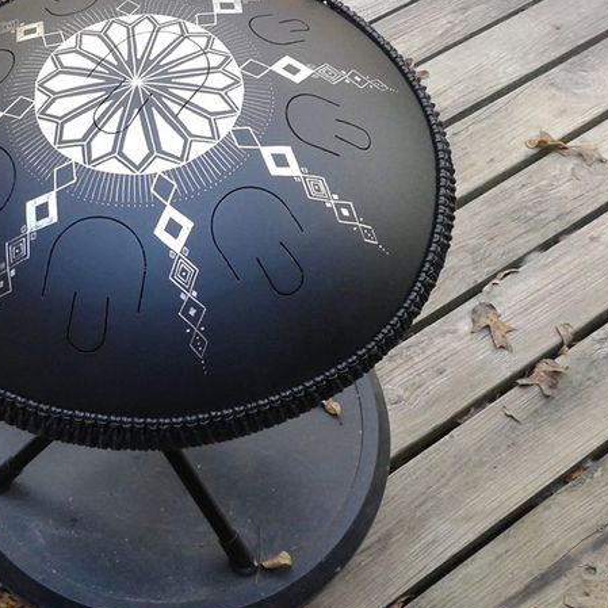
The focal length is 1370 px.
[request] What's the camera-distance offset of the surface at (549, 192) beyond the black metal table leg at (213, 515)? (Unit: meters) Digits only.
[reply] 0.47
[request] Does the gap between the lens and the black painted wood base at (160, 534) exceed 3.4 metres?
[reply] Nope.
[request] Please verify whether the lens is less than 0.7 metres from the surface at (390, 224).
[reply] Nope.
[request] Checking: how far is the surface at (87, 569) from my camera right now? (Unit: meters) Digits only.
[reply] 1.52
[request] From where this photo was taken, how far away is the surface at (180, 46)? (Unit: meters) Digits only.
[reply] 1.31
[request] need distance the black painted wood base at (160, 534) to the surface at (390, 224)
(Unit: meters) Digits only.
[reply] 0.49
